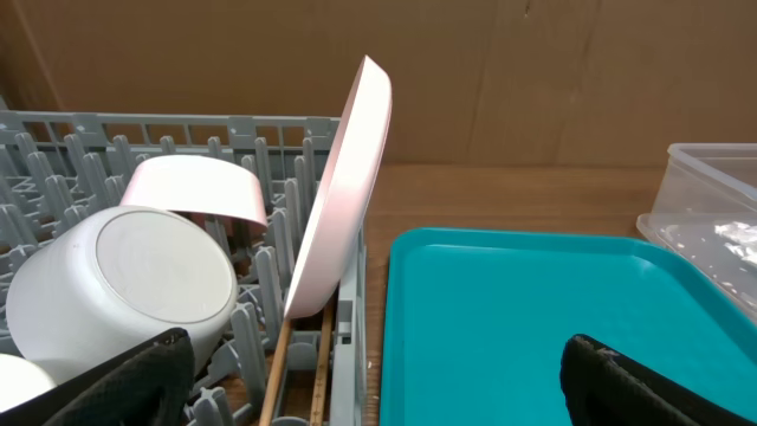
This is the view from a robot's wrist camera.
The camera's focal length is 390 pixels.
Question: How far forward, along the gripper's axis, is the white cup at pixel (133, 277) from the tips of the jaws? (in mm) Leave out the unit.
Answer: 94

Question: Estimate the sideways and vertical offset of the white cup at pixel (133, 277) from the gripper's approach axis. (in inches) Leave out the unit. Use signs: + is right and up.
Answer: -5.1, -1.8

